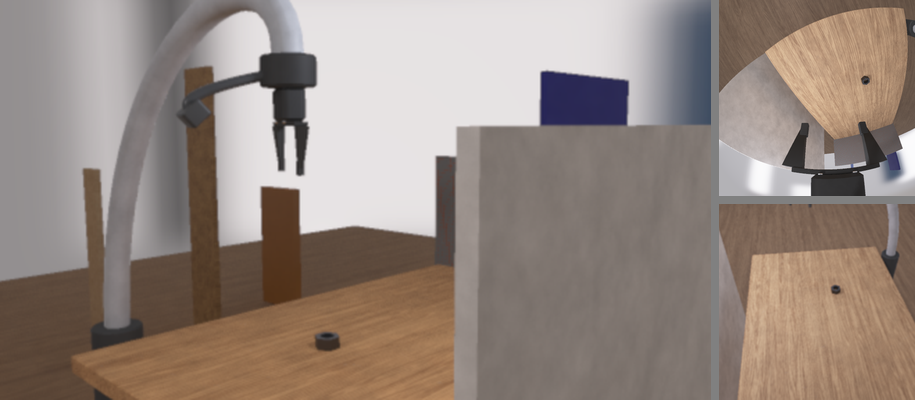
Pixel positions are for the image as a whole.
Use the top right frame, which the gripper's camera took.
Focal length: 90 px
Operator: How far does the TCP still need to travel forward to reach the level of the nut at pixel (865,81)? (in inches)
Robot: About 12.1 in, forward only.
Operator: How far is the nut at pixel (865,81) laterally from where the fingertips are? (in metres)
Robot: My estimate is 0.185 m right.
